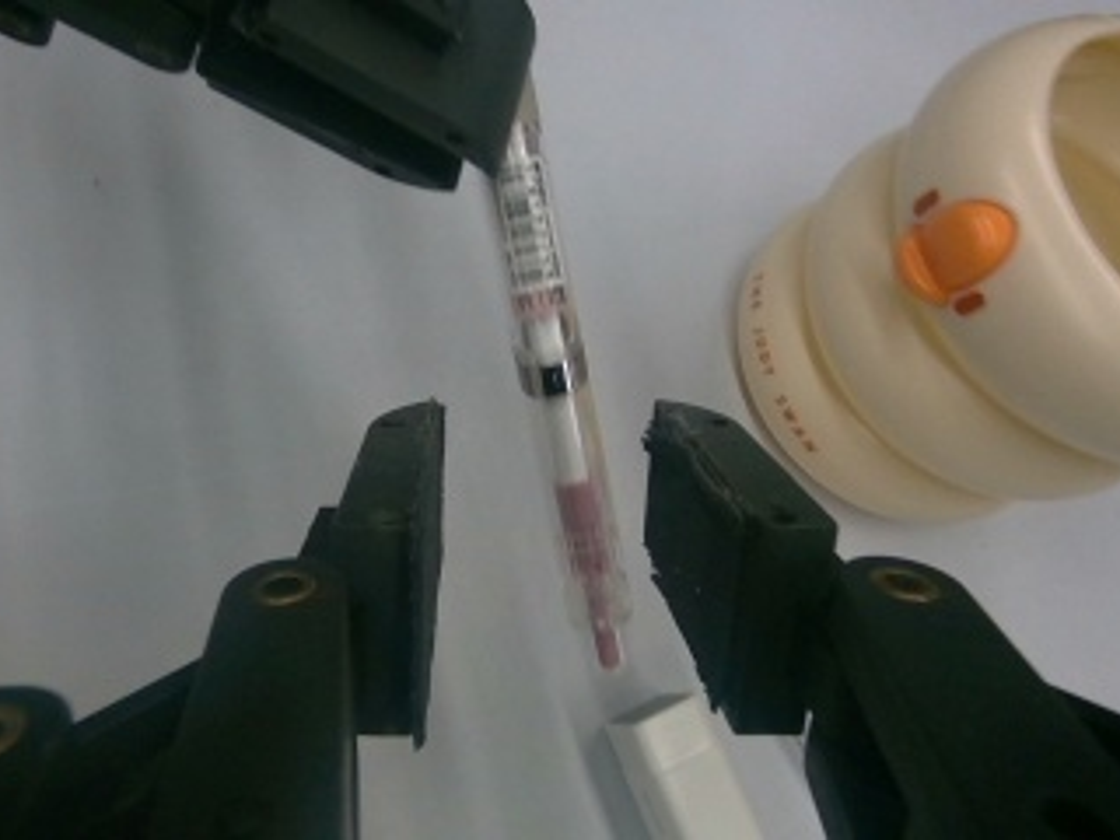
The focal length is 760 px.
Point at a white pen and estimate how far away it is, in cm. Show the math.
Location: (547, 337)
Edge pixels: (524, 385), (586, 373)
Apparent size = sqrt((586 - 524)^2 + (385 - 373)^2) = 63 px
Actual size: about 1.0 cm
Depth = focal length * actual size / apparent size = 760 * 1.0 / 63 = 12.1 cm
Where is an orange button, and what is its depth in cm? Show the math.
Location: (957, 246)
Edge pixels: (935, 212), (979, 279)
Apparent size = sqrt((979 - 935)^2 + (279 - 212)^2) = 80 px
Actual size: about 1.6 cm
Depth = focal length * actual size / apparent size = 760 * 1.6 / 80 = 15.2 cm
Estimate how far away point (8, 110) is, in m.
0.205
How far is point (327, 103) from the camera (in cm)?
11.2
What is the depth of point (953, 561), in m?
0.226
